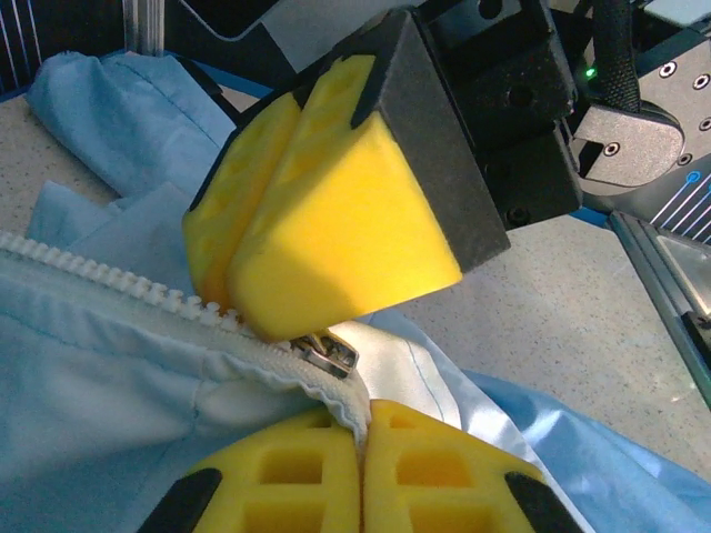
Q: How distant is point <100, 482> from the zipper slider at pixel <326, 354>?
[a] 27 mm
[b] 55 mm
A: b
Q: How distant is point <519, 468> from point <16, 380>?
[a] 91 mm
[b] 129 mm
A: a
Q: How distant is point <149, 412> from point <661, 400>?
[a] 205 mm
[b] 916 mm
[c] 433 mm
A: c
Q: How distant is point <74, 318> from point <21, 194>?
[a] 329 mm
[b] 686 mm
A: a
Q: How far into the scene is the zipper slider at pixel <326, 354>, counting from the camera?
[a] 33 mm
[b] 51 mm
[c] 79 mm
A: c
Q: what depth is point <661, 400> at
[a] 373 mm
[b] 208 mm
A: a
